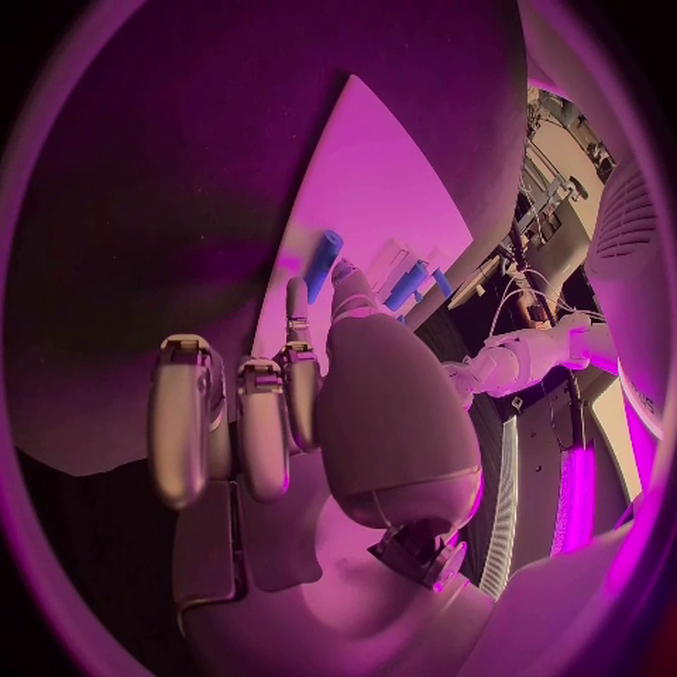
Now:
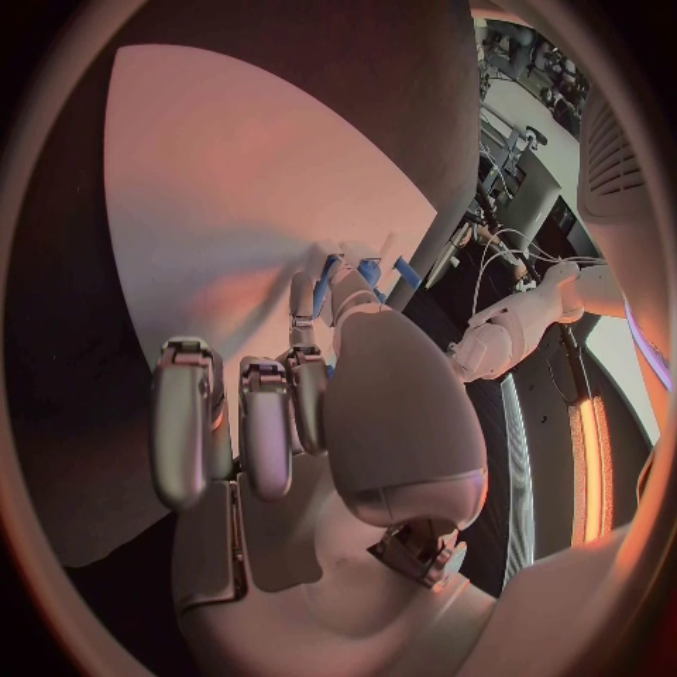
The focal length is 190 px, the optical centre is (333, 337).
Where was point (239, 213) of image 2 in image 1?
[364, 202]
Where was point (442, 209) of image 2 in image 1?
[478, 237]
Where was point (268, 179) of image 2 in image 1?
[384, 188]
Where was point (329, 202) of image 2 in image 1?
[407, 213]
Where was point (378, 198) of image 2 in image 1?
[435, 218]
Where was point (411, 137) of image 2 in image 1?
[465, 180]
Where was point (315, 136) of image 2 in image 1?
[414, 170]
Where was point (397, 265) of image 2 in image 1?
[434, 274]
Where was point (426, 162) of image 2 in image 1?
[472, 198]
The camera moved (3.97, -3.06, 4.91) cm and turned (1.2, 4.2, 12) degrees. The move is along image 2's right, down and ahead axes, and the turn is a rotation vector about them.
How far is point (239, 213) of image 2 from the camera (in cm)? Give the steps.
Same point in image 1: (364, 202)
Lens distortion: too large to triangulate
Depth ≈ 7.3 cm
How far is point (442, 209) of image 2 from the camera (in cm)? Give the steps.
Same point in image 1: (478, 237)
Lens distortion: too large to triangulate
Depth ≈ 30.4 cm
